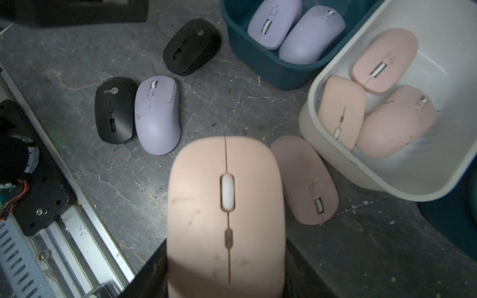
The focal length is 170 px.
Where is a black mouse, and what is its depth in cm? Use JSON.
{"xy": [192, 47], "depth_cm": 24.5}
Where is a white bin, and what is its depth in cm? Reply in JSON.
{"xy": [419, 173], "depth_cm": 20.0}
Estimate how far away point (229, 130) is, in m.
0.25
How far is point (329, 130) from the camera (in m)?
0.21
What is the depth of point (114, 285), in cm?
21.2
